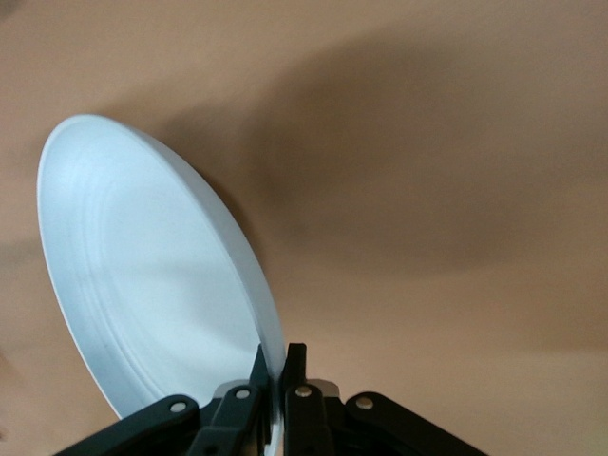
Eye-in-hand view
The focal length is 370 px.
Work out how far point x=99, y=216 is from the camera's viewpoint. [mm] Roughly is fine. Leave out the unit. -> 223
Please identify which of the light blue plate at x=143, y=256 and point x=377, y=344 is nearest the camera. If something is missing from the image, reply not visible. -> light blue plate at x=143, y=256
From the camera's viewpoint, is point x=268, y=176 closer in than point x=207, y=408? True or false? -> False.
